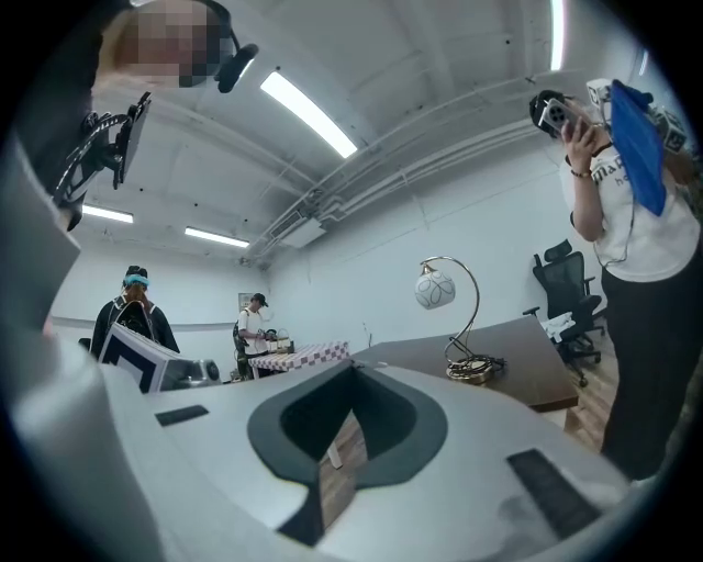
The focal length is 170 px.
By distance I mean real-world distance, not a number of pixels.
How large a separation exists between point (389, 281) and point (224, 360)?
3.634 metres

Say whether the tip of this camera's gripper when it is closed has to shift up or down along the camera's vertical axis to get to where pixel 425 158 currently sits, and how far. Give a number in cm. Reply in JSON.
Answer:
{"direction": "up", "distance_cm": 151.3}

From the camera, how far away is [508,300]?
1.537 m

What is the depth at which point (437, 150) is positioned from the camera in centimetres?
156.7

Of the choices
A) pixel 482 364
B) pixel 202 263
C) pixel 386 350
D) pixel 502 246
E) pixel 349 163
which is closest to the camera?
pixel 482 364

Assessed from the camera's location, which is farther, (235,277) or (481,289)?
(235,277)

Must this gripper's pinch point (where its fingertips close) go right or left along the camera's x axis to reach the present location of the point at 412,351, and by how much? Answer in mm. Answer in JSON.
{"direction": "right", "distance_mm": 327}

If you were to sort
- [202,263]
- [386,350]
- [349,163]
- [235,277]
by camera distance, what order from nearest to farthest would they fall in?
[386,350] → [349,163] → [202,263] → [235,277]

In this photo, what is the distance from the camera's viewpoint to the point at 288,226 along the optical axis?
8.555 feet

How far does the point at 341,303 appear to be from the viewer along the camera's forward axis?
283.9 cm

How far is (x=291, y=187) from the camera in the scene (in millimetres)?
2281

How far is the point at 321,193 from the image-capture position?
2011 mm

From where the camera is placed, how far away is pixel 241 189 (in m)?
2.098

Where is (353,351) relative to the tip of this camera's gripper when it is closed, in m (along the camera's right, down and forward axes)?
(-0.003, 1.152, 2.519)

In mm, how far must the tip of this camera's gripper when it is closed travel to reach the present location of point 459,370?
462

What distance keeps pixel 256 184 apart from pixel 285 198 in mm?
552

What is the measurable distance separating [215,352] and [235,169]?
3.368 m

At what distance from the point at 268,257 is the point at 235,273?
91.2cm

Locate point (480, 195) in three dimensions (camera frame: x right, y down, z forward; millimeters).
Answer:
(1688, -1114, 1756)

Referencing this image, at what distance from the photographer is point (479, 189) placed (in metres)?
1.759

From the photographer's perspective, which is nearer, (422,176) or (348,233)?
(422,176)

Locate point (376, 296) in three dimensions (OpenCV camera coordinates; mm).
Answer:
(341, 266, 2490)

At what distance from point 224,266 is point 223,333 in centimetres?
151.8

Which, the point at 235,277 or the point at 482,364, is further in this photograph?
the point at 235,277

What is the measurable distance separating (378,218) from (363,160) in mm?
972

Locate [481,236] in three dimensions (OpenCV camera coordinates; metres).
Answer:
(1.606, -0.540, 1.751)

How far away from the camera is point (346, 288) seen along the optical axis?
280.1cm
